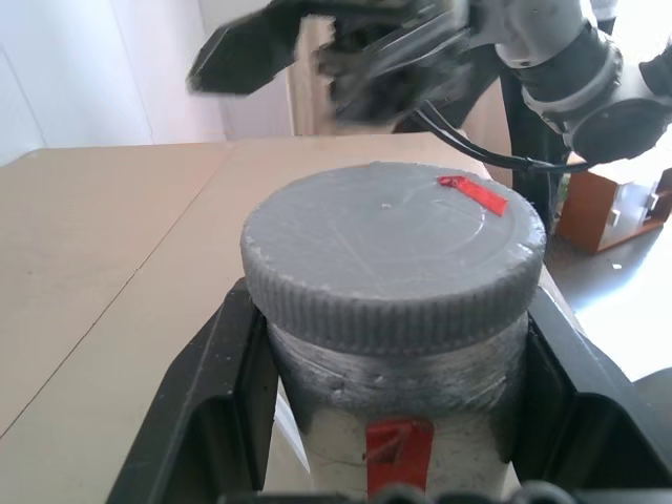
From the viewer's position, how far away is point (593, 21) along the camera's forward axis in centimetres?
24.4

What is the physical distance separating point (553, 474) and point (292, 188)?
6.6 centimetres

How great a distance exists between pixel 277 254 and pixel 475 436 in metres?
0.04

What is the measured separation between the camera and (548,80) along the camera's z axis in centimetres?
26.2

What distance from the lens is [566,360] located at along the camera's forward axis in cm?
6.2

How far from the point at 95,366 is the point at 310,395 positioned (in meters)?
0.29

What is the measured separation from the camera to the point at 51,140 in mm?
804

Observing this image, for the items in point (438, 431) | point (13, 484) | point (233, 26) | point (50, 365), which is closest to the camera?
point (438, 431)

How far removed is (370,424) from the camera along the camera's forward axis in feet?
0.21

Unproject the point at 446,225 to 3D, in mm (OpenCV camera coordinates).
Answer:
(17, -4, 65)

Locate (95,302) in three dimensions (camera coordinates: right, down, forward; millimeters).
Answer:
(-215, 45, 359)

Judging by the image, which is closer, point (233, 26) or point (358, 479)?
point (358, 479)

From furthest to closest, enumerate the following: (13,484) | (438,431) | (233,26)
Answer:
(13,484) > (233,26) > (438,431)

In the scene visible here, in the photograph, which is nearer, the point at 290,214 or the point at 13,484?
the point at 290,214

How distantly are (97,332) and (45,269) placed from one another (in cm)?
13.5

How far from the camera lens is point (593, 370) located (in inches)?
2.40

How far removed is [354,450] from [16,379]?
32.7cm

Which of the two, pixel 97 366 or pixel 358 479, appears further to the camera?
pixel 97 366

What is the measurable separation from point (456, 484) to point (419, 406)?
0.87 inches

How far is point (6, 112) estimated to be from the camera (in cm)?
72.0

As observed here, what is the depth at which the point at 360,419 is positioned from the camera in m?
0.06

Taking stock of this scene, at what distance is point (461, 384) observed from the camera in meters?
0.06

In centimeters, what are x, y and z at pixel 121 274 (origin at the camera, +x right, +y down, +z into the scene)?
(-21.0, 2.1, 39.4)
